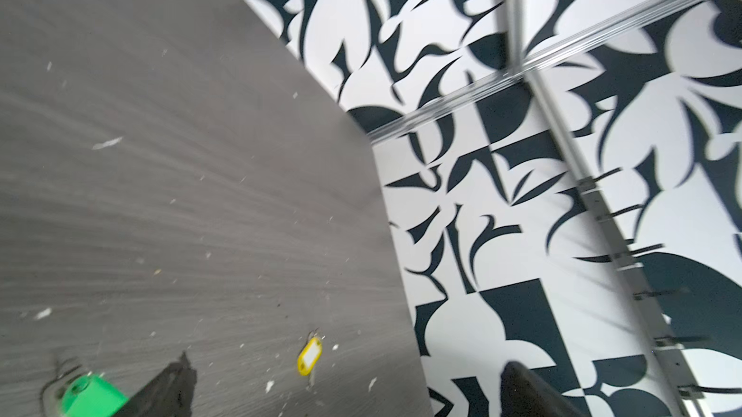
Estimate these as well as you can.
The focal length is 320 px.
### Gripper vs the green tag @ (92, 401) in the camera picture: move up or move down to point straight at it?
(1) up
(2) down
(2) down

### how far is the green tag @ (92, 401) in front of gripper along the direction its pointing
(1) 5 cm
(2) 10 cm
(1) 5 cm

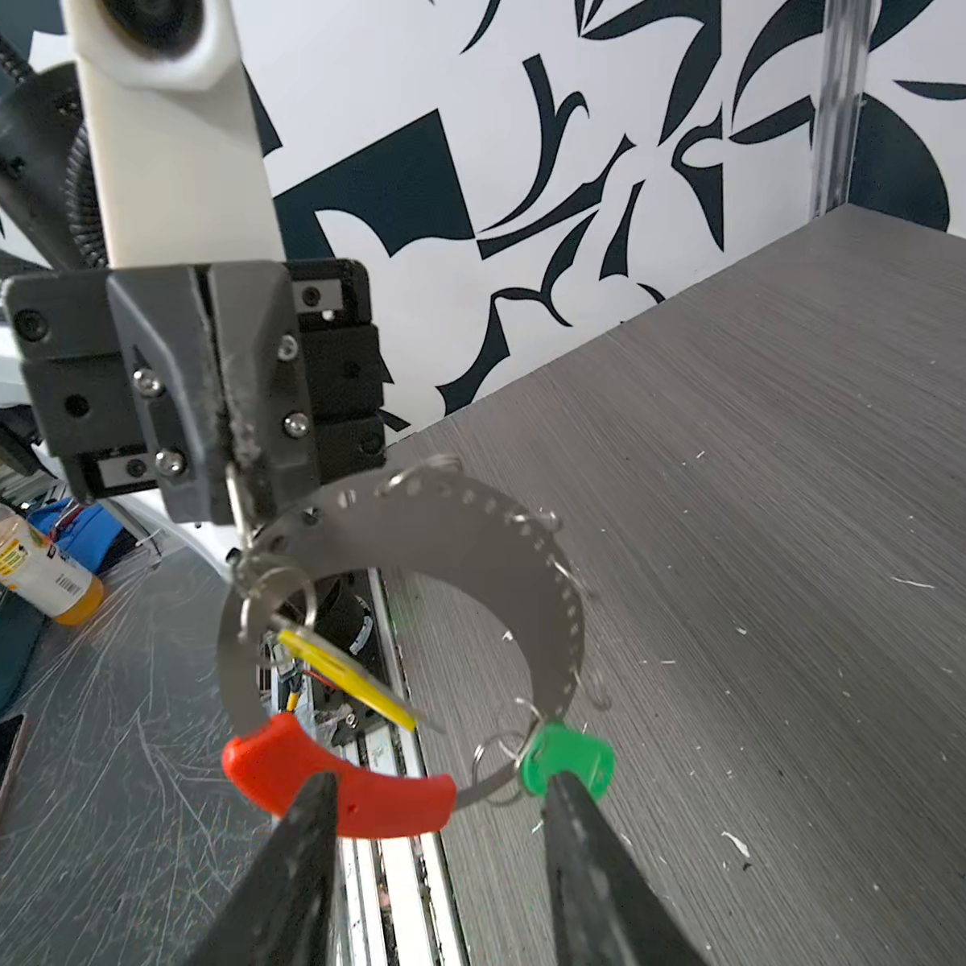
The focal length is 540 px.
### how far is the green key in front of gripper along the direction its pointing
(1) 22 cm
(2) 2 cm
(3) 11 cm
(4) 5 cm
(4) 5 cm

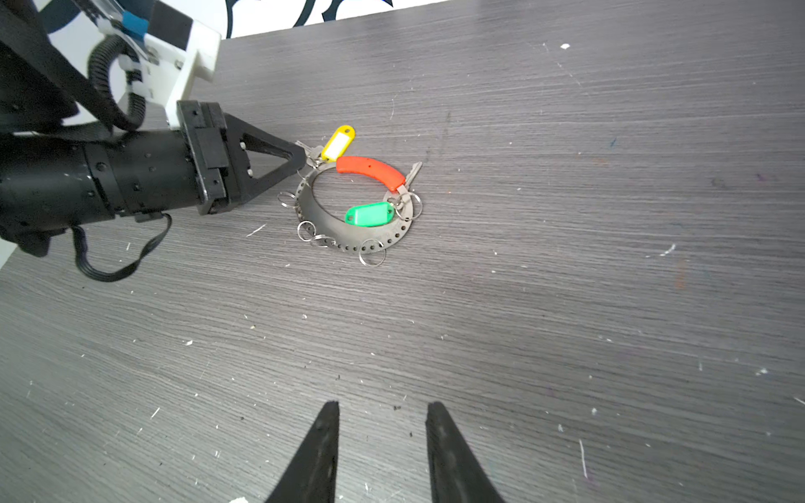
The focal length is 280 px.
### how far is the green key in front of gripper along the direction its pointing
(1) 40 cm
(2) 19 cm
(2) 19 cm

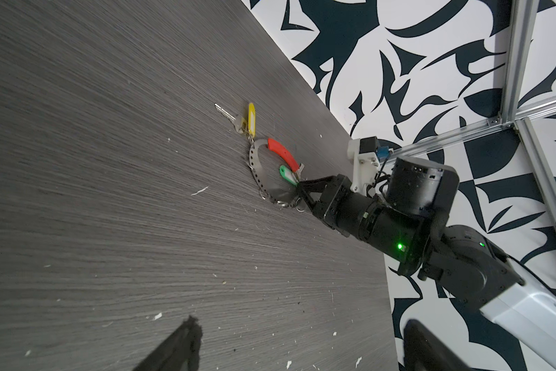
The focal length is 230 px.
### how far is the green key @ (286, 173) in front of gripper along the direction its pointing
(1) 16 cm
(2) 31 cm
(2) 31 cm

